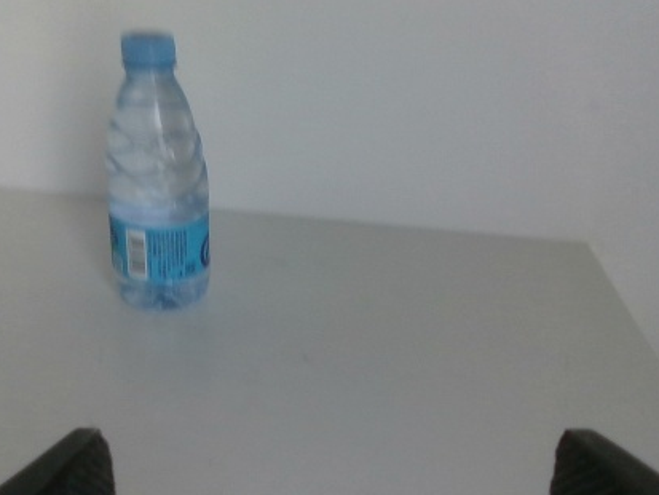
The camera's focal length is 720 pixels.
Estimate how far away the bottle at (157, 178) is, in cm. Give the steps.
Actual span ~ 17.4 cm
Endpoints: (152, 32), (163, 309)
Span in pixels = sqrt((163 - 152)**2 + (309 - 32)**2) = 277 px
Depth = focal length * actual span / span in pixels = 720 * 17.4 / 277 = 45.2 cm
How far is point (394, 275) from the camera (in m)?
0.556
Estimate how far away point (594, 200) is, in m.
0.605
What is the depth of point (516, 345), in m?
0.481
